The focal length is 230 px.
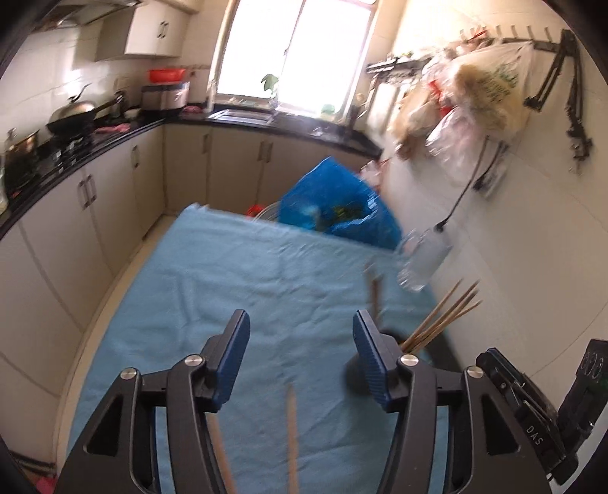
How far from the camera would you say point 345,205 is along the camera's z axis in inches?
34.67

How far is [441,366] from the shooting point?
38.4 cm

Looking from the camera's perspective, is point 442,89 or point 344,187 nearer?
point 442,89

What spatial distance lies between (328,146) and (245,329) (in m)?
1.421

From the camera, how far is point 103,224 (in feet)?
2.781

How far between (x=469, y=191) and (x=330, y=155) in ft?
3.123

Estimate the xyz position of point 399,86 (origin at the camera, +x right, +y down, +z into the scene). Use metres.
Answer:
(0.610, -1.050, 1.087)

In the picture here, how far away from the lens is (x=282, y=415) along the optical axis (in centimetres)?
27.6

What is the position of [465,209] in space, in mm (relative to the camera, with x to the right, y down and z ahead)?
(525, -142, 604)

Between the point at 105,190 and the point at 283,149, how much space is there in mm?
1056

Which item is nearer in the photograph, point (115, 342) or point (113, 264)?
point (115, 342)

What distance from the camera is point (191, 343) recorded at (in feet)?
1.049

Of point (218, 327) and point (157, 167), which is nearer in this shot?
point (218, 327)

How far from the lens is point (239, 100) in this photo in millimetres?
1621

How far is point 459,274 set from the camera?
602 mm

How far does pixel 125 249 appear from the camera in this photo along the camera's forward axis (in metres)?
1.127

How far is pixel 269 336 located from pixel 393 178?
109.0cm

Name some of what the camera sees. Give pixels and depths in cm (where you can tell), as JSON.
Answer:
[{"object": "blue bag", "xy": [338, 209], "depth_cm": 89.2}, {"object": "glass mug", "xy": [424, 262]}, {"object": "blue tablecloth", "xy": [266, 289], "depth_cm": 44.8}]
